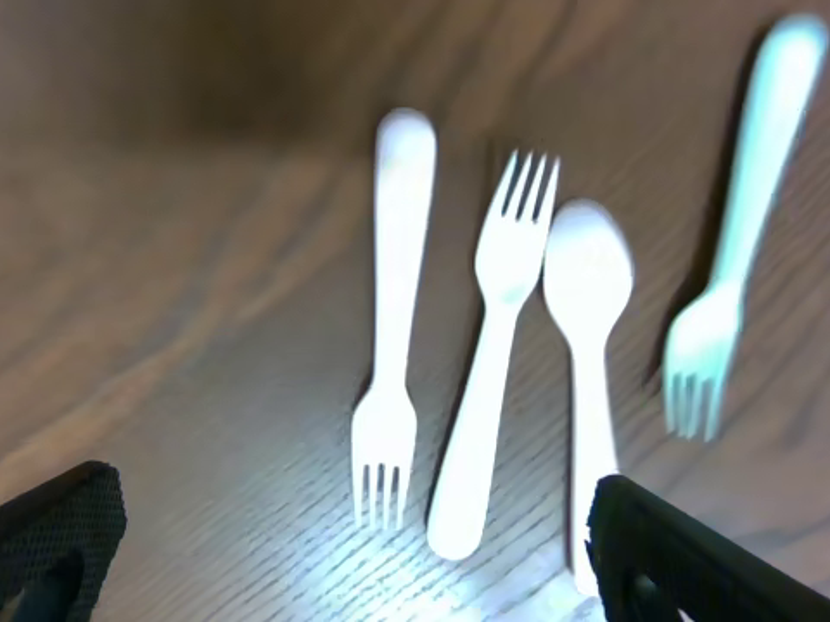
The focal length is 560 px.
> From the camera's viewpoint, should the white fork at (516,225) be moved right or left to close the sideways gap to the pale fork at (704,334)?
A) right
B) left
A
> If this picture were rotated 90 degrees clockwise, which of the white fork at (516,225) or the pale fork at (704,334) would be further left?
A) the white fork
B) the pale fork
B
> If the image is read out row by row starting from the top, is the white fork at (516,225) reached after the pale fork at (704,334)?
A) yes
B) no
B
